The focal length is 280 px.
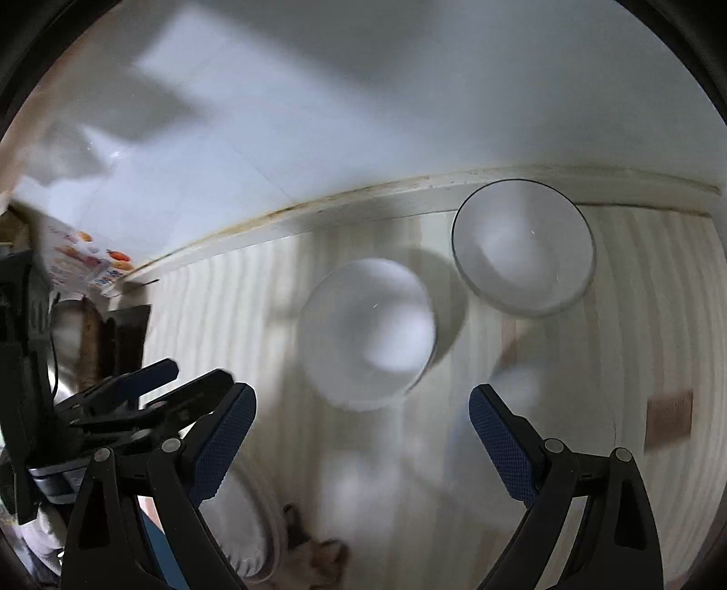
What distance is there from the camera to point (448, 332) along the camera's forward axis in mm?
233

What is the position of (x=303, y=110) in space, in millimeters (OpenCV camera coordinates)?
(-41, -141, 161)

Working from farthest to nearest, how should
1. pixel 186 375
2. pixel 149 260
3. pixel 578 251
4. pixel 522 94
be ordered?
pixel 149 260 > pixel 186 375 > pixel 578 251 > pixel 522 94

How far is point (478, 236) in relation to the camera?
0.732 ft

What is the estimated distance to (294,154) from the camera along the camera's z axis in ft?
0.684

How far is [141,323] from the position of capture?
480mm

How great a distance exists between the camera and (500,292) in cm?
22.1

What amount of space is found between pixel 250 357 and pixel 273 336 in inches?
1.73

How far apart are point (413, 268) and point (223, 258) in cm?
28.6

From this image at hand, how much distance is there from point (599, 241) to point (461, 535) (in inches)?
11.65

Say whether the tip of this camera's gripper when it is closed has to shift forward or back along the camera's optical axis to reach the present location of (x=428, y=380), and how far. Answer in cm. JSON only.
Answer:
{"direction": "forward", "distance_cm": 10.0}

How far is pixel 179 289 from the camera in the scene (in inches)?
16.99

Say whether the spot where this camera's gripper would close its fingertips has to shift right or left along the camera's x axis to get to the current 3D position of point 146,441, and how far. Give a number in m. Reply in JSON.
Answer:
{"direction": "left", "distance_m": 0.098}

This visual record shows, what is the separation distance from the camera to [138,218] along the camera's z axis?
28.8 centimetres

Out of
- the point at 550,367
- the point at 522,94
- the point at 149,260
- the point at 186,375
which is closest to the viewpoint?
the point at 522,94

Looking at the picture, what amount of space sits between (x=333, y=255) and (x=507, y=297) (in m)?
0.182

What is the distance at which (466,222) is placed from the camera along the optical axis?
0.199 meters

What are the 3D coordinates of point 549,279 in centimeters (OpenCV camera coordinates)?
(16.3, -2.5, 20.5)

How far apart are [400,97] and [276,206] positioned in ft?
0.607

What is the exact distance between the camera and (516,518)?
16.1cm

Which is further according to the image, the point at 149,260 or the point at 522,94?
the point at 149,260

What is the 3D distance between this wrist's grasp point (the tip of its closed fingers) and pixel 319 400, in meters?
0.152

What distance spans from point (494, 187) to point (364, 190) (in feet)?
0.397

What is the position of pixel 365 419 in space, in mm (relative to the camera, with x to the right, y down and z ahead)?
(4, 101, 241)

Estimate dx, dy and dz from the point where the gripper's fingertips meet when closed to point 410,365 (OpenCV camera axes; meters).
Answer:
(0.040, 0.013, 0.106)

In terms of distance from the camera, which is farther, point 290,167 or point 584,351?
point 290,167

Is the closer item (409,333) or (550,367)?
(550,367)
